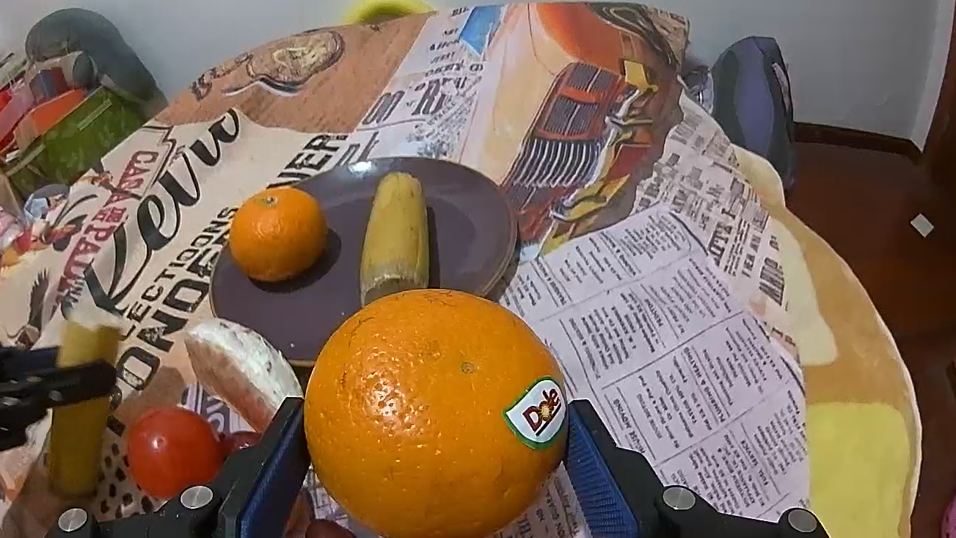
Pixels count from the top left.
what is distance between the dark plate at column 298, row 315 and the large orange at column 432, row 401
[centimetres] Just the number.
18.1
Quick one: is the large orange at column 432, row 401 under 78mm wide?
Yes
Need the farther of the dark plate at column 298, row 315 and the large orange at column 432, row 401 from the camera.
dark plate
